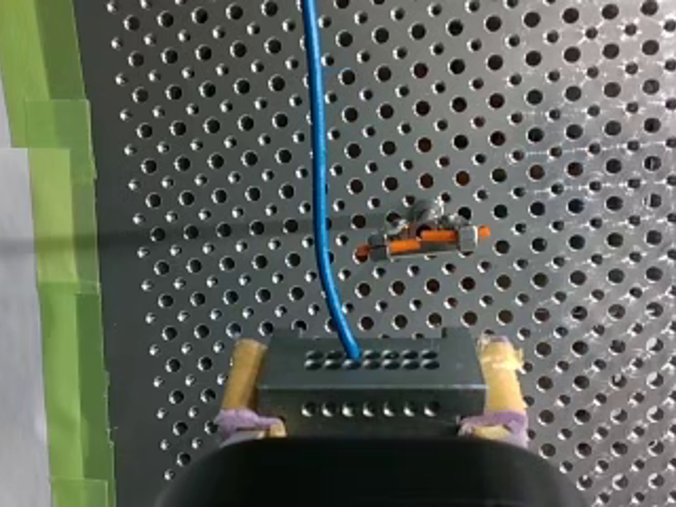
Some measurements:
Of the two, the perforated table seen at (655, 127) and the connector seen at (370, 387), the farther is the perforated table.
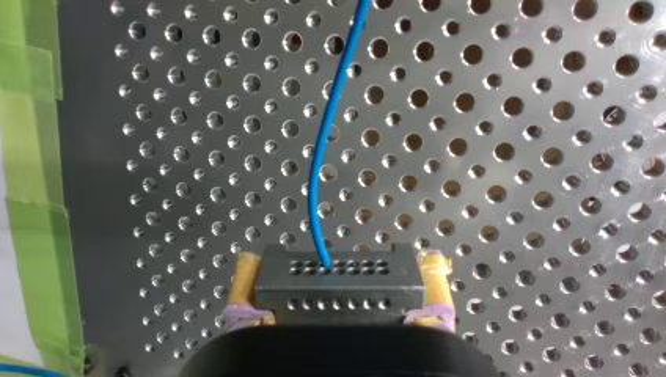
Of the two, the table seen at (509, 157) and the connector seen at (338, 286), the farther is the table.
